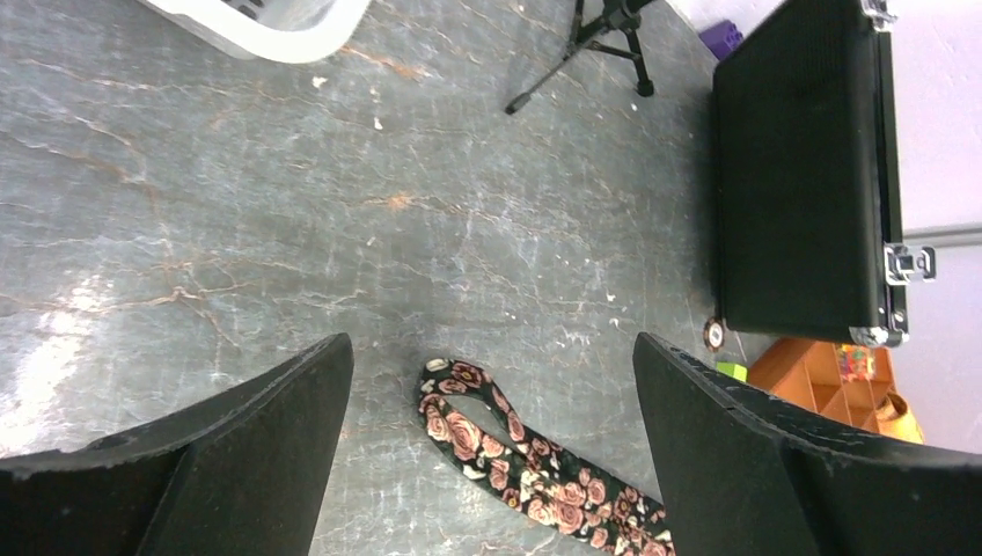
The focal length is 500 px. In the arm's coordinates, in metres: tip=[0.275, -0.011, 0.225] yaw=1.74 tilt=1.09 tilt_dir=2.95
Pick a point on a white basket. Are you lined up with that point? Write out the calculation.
White basket: at (291, 31)
Going straight down, the gripper lands at: (309, 333)
Error right in the image ~ -0.039 m
Error up in the image ~ 0.142 m
Image right, in the arm's axes = (cos(yaw), sin(yaw)) = (cos(1.74), sin(1.74)) = (-0.168, 0.986)
Image up, in the arm's axes = (-sin(yaw), cos(yaw)) = (-0.986, -0.168)
Move = error right * image right + error up * image up = -0.039 * (-0.168, 0.986) + 0.142 * (-0.986, -0.168) = (-0.133, -0.062) m
Target = tip + move = (0.275, -0.011) + (-0.133, -0.062) = (0.142, -0.073) m
Distance to move = sqrt((-0.133)**2 + (-0.062)**2) = 0.147 m
Lined up (within 0.02 m)? 0.147 >= 0.02, so no
